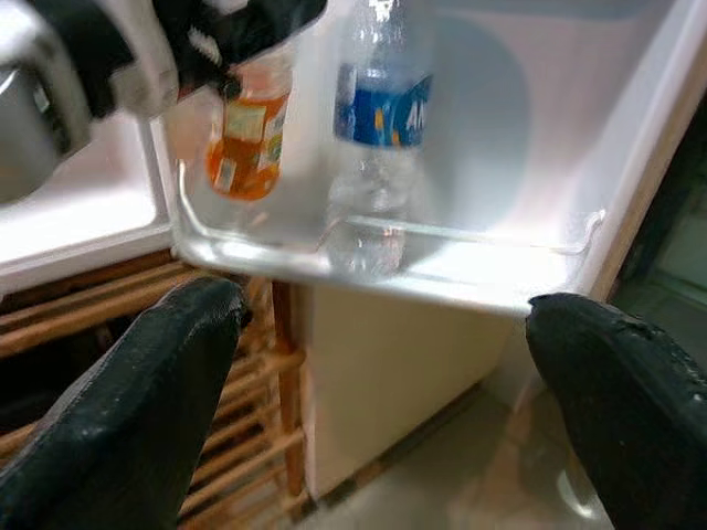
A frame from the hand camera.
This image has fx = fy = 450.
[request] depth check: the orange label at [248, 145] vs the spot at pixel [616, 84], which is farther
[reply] the orange label at [248, 145]
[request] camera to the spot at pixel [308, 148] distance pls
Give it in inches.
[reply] 13.4 inches
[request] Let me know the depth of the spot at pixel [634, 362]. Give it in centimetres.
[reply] 6.8 centimetres
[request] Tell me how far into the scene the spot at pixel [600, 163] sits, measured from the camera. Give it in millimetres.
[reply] 272 millimetres
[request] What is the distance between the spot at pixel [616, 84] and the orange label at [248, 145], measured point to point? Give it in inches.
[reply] 8.8 inches
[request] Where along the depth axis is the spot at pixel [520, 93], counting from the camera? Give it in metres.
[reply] 0.282 metres
